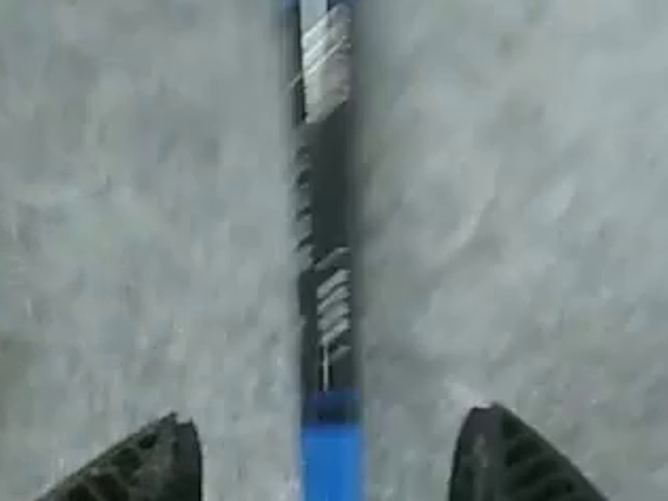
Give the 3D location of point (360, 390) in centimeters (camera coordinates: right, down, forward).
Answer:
(0.5, 2.5, 16.9)

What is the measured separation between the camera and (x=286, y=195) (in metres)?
0.167

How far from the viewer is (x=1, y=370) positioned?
0.529 ft

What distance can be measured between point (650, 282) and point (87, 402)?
0.101 metres

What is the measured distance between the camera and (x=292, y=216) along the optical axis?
0.548 feet

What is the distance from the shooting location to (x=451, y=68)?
0.168 meters

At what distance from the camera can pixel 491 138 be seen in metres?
0.170

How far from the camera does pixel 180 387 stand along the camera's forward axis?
0.542ft

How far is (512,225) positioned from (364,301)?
0.029 m

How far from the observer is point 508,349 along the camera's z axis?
0.171 meters

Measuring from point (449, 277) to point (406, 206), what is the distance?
0.015 meters

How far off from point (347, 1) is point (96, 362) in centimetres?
7.4

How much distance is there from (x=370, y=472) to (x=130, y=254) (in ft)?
0.188

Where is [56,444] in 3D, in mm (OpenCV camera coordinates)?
(-48, 34, 163)

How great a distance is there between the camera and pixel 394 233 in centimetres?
16.8

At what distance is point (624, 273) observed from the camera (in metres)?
0.173

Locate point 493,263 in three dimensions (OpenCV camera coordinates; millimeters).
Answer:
(28, 2, 170)

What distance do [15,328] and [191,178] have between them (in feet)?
0.130
